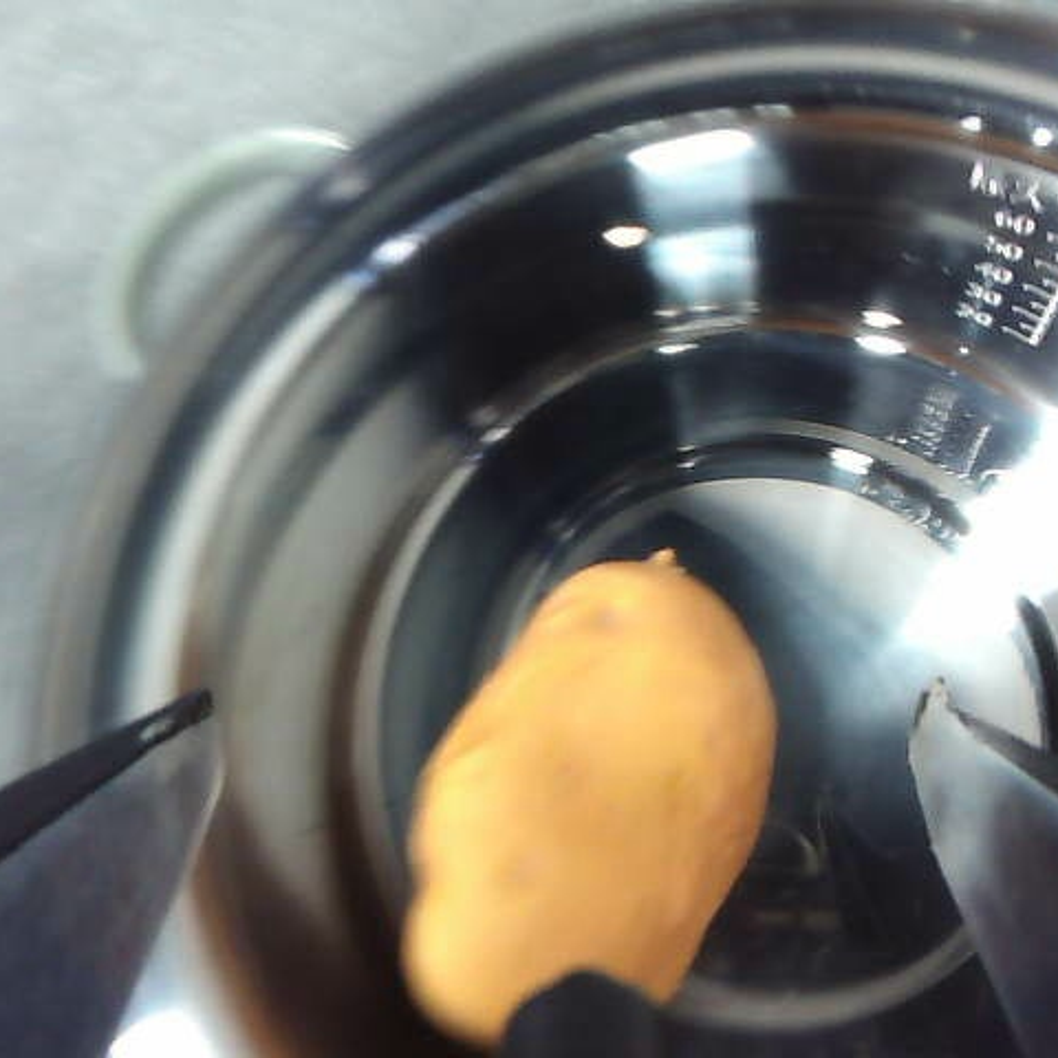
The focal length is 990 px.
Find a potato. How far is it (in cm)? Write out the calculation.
Position in the image: (589, 794)
Edges: (446, 732), (730, 883)
Apparent span = sqrt((730 - 446)^2 + (883 - 732)^2) = 322 px
Actual span ≈ 5.9 cm
Distance = focal length * actual span / apparent span = 990 * 5.9 / 322 = 18.1 cm
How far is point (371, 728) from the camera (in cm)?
22.2
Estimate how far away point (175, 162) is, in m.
0.37
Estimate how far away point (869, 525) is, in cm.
27.0
